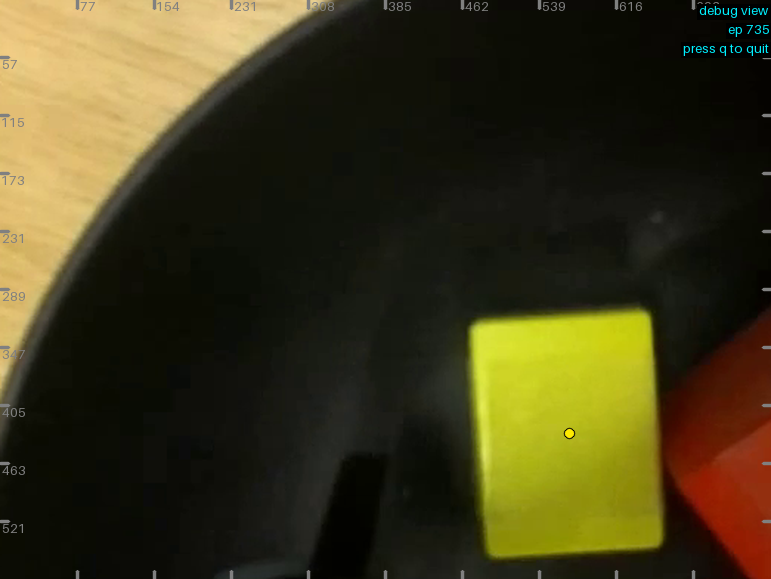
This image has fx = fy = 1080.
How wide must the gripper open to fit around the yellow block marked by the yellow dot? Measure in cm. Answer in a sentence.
To fit around the yellow block marked by the yellow dot, the fingers should spread 2.8cm.
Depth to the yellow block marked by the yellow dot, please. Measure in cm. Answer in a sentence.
From where the picture was taken, the yellow block marked by the yellow dot is about 16.3cm away.
